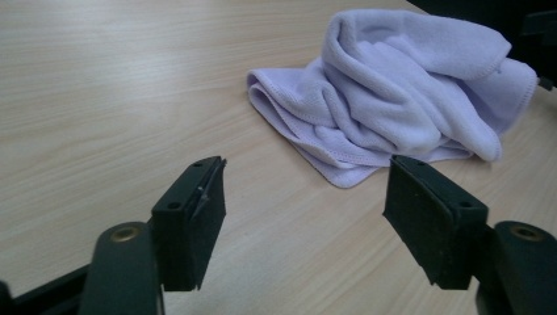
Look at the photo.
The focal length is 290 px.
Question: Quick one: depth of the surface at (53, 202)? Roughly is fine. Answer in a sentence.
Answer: I'd say 15 cm.

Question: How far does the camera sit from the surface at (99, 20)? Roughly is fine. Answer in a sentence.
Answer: The camera is 26 cm from the surface at (99, 20).

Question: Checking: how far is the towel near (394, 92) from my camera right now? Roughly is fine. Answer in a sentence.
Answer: Its depth is about 21 cm.

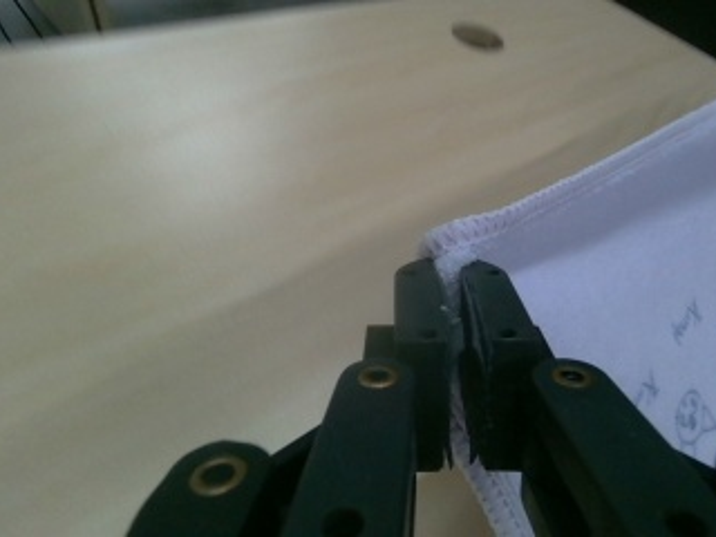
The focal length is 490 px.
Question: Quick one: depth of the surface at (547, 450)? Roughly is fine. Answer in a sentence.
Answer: I'd say 6 cm.

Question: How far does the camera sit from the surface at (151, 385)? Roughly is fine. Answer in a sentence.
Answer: The camera is 19 cm from the surface at (151, 385).

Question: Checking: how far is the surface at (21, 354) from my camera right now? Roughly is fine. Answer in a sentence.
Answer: Its depth is about 20 cm.

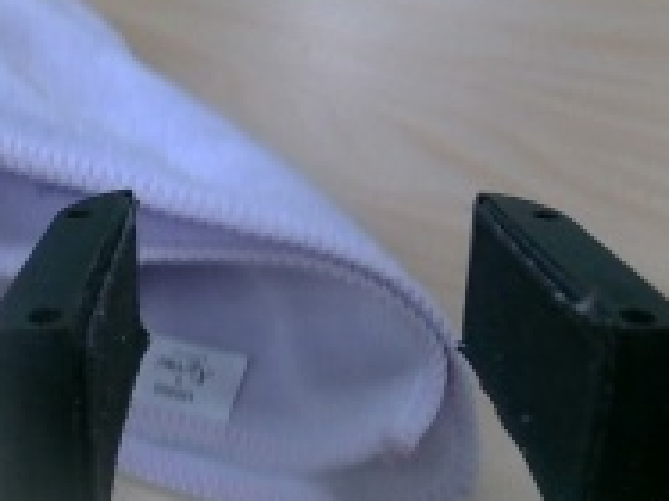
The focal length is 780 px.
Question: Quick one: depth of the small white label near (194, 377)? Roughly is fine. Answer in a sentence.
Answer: I'd say 19 cm.

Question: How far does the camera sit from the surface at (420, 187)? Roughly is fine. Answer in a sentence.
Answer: The camera is 23 cm from the surface at (420, 187).

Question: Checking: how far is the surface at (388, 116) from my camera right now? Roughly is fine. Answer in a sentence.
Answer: Its depth is about 26 cm.

